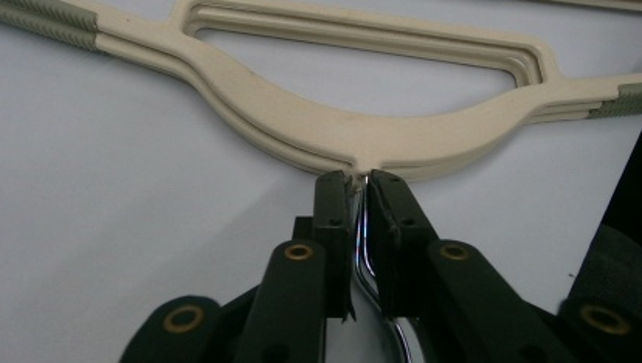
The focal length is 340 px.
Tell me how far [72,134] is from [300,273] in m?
0.104

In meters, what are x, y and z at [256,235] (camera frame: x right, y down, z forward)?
(-0.021, 0.017, 0.108)

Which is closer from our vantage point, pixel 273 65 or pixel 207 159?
pixel 207 159

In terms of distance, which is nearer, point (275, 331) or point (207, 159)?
point (275, 331)

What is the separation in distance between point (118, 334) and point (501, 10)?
212 mm

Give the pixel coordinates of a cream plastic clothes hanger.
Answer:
(335, 124)

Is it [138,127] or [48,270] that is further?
[138,127]

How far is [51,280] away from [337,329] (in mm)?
84

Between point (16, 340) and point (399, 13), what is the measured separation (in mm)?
185

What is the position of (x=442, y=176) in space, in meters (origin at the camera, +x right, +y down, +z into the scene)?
(0.044, -0.002, 0.120)

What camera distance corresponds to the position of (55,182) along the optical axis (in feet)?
0.355

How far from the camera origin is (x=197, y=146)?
0.390 feet

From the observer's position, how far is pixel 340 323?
98 mm

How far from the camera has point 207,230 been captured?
10.7 centimetres

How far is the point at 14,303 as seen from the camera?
93mm

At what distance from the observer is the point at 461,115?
10.8 cm

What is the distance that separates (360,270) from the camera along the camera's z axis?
88 millimetres

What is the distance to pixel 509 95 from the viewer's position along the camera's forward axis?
0.116 metres
